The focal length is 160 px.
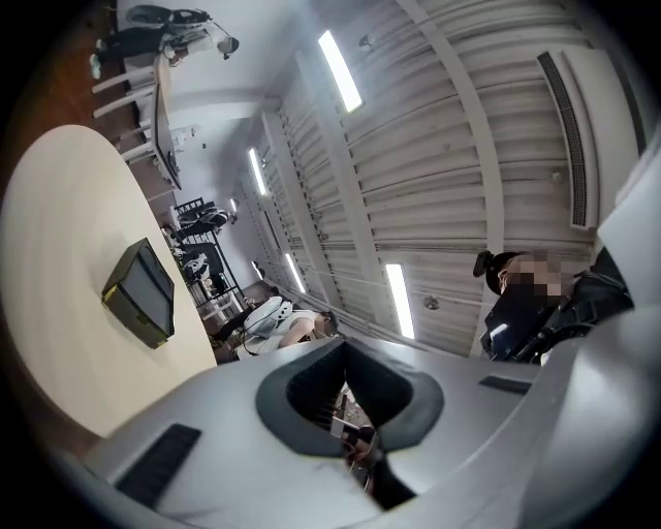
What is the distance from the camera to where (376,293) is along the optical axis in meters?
2.64

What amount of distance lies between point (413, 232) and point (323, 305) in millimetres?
3060

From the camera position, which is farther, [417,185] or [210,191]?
[210,191]

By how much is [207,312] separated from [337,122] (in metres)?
4.04

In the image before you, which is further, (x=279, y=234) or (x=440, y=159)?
(x=279, y=234)

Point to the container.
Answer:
(139, 291)

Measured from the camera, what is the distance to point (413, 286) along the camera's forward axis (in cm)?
223.6

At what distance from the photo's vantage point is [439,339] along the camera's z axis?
2.21m

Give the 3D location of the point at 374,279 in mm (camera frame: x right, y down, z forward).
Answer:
(540, 336, 2540)

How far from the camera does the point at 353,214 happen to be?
216.4 centimetres

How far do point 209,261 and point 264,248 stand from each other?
4084 millimetres

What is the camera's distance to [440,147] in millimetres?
1199

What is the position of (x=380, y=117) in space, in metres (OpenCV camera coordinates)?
(0.455, -1.689, 1.427)

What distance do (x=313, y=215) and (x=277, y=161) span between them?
139.6 cm

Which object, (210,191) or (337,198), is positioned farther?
(210,191)

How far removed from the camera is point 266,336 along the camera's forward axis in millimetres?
1041

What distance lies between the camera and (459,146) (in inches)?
42.20

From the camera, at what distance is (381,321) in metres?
2.81
